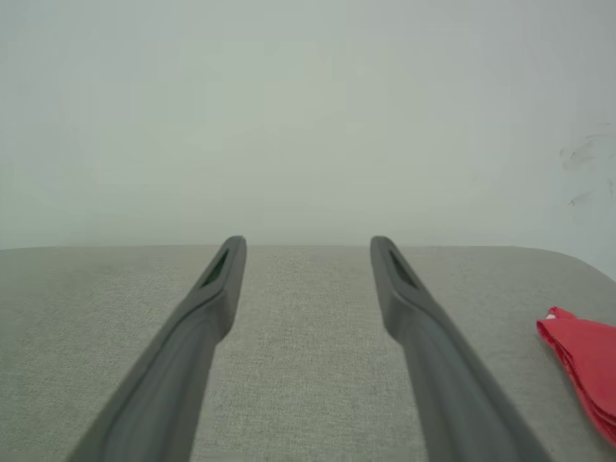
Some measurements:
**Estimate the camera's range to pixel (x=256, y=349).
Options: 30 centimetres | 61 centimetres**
30 centimetres

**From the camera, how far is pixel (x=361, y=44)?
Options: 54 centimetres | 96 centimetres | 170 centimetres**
54 centimetres

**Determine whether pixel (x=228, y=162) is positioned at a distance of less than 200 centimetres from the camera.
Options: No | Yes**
Yes

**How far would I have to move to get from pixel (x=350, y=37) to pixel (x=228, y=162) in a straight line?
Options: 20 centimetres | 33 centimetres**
33 centimetres

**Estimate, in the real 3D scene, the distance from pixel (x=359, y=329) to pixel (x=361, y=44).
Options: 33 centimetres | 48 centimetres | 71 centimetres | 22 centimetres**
48 centimetres

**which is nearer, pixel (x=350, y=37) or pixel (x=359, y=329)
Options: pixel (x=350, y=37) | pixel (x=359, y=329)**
pixel (x=359, y=329)

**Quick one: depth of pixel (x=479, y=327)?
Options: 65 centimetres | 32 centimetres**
32 centimetres

